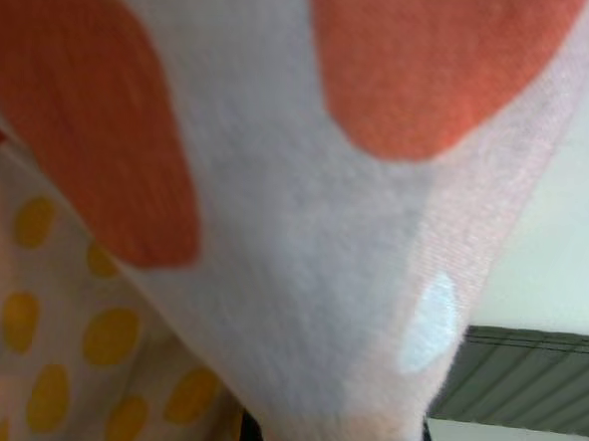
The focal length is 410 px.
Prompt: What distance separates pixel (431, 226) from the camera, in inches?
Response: 2.7 inches or so.

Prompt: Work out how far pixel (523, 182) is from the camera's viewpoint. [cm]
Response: 6.6 centimetres from the camera.

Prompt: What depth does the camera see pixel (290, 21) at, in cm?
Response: About 4.0 centimetres from the camera.

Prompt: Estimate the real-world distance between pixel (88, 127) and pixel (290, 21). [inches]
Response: Around 1.0 inches, point to point.

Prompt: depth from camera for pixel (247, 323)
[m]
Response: Its depth is about 0.054 metres.

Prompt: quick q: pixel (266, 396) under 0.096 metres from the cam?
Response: yes

